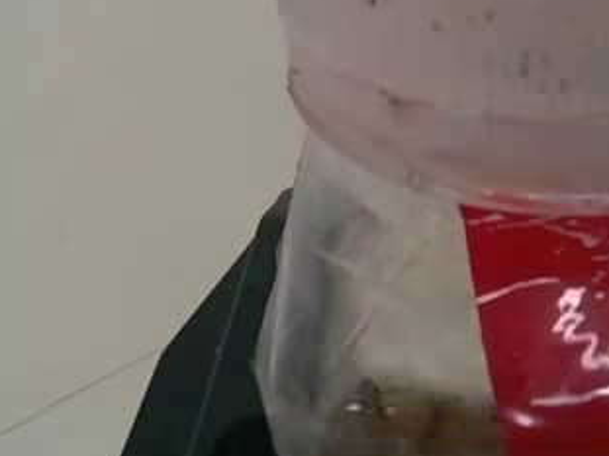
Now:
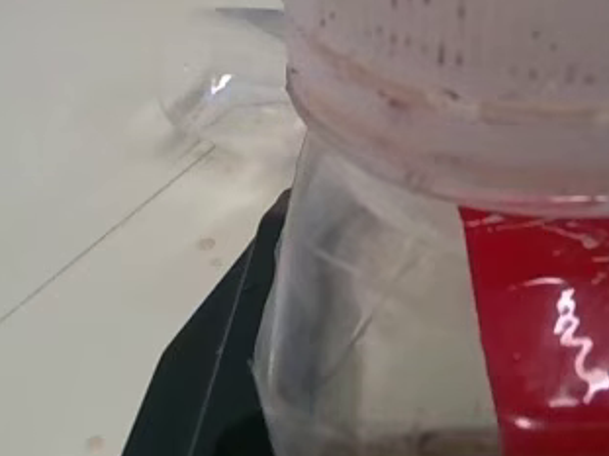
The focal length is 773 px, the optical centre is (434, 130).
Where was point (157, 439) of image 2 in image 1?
on the gripper
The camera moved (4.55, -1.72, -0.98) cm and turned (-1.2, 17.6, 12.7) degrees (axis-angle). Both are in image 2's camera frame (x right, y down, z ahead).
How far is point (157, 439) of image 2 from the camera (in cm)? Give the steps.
Same point in image 1: it moves with the camera, so can't triangulate
Depth ≈ 6.0 cm
